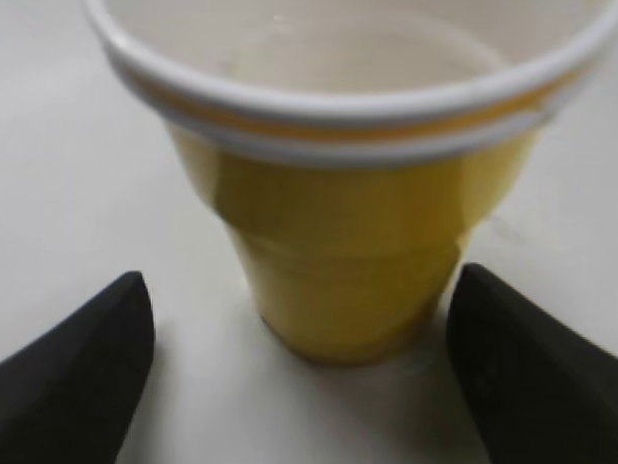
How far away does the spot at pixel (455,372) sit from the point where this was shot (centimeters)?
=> 11.9
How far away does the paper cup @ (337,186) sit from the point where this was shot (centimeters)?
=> 5.9
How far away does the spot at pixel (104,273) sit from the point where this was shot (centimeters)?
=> 13.5
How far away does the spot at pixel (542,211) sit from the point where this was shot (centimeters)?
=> 14.0
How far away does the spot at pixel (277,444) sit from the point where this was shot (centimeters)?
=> 10.7
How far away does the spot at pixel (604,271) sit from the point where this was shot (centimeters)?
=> 12.8
